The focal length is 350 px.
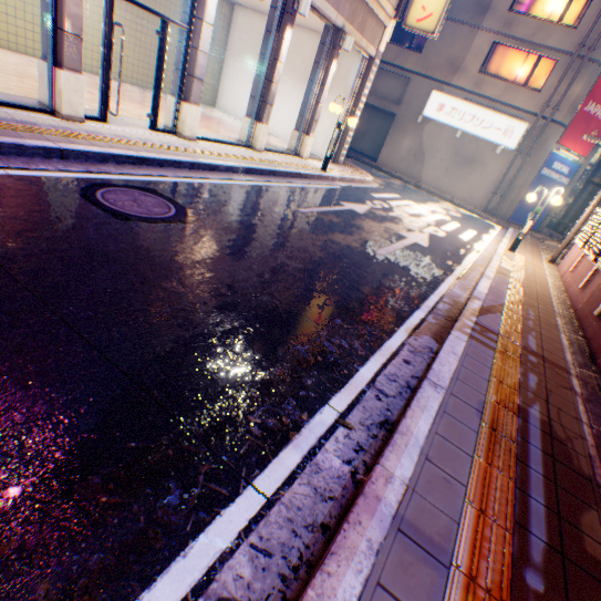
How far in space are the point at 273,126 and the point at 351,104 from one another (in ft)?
13.6

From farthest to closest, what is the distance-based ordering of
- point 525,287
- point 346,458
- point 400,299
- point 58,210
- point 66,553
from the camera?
point 525,287, point 400,299, point 58,210, point 346,458, point 66,553

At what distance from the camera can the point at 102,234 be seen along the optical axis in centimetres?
429

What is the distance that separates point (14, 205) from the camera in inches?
166

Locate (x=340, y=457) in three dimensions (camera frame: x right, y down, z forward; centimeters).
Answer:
(30, 116, 254)

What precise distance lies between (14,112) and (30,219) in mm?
3934

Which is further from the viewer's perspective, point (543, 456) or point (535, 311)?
point (535, 311)

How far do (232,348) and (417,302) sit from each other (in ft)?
11.8

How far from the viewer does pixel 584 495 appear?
271 centimetres

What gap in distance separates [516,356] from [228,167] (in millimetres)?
7328

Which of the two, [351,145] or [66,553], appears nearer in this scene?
[66,553]

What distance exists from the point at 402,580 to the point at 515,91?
25.8 metres

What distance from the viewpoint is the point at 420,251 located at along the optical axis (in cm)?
876

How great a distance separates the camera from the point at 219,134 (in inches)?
486

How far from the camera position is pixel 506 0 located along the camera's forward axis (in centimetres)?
1958

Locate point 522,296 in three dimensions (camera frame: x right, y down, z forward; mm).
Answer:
(4956, -87, 7594)

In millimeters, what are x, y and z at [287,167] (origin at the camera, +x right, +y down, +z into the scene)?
(-370, -4120, 11282)

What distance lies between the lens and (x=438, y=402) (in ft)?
10.4

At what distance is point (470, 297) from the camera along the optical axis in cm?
624

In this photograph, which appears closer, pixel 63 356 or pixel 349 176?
pixel 63 356

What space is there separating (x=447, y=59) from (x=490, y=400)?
25021 millimetres

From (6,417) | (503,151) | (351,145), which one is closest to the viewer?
(6,417)

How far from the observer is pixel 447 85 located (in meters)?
22.0
